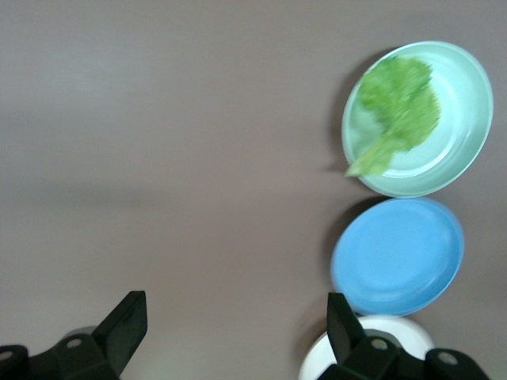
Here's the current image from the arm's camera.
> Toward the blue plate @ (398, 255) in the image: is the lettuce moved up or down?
down
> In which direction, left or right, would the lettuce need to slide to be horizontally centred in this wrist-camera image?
left
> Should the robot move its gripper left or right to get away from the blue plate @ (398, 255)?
left
